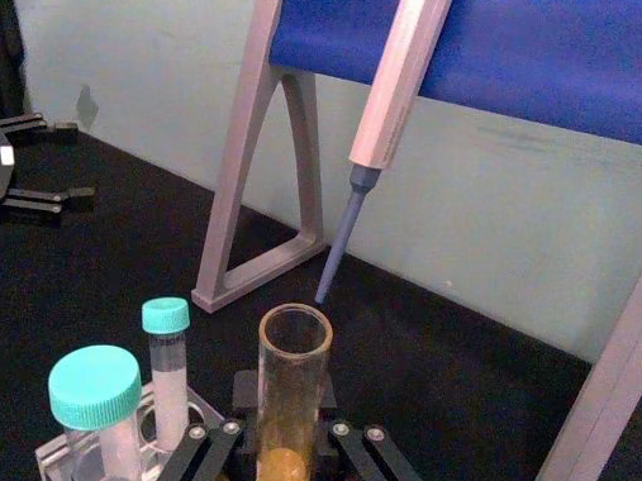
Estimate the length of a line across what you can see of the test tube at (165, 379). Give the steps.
Actual size: about 7.2 cm
Opposite edges: (165, 298), (165, 451)
Apparent size = 451 - 298 = 153 px
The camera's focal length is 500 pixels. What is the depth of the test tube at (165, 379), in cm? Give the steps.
Distance = focal length * actual size / apparent size = 500 * 7.2 / 153 = 23.5 cm
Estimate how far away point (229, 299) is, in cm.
43.9
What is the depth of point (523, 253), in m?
0.405
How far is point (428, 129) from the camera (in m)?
0.426
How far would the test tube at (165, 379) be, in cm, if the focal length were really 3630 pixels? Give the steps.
Distance = focal length * actual size / apparent size = 3630 * 7.2 / 153 = 170.8 cm
